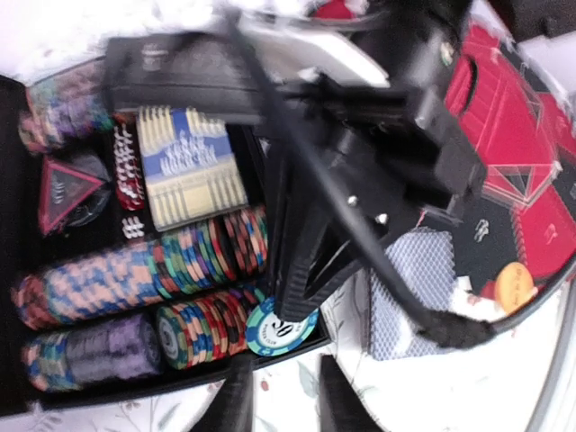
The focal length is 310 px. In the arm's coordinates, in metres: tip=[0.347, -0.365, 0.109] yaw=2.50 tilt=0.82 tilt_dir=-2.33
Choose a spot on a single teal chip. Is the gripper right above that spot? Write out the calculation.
Single teal chip: at (280, 334)
Where the gripper would land: (274, 353)
Error right in the picture ≈ 0.002 m
Error up in the picture ≈ 0.010 m
Picture right, in the arm's axes = (cos(yaw), sin(yaw)) = (cos(2.50), sin(2.50)) = (-0.801, 0.598)
Picture up, in the arm's axes = (-sin(yaw), cos(yaw)) = (-0.598, -0.801)
Move = error right × picture right + error up × picture up = 0.002 × (-0.801, 0.598) + 0.010 × (-0.598, -0.801) = (-0.008, -0.007) m
Target = tip + move = (0.347, -0.365) + (-0.008, -0.007) = (0.339, -0.372) m
Length of the move = √((-0.008)² + (-0.007)²) = 0.011 m
Lined up (within 0.02 m)? 0.011 < 0.02, so yes
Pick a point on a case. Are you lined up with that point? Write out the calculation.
Case: at (109, 396)
Where the gripper would land: (274, 353)
Error right in the picture ≈ -0.098 m
Error up in the picture ≈ -0.037 m
Picture right, in the arm's axes = (cos(yaw), sin(yaw)) = (cos(2.50), sin(2.50)) = (-0.801, 0.598)
Picture up, in the arm's axes = (-sin(yaw), cos(yaw)) = (-0.598, -0.801)
Move = error right × picture right + error up × picture up = -0.098 × (-0.801, 0.598) + (-0.037) × (-0.598, -0.801) = (0.101, -0.029) m
Target = tip + move = (0.347, -0.365) + (0.101, -0.029) = (0.448, -0.394) m
Length of the move = √(0.101² + (-0.029)²) = 0.105 m
Lined up (within 0.02 m)? 0.105 ≥ 0.02, so no
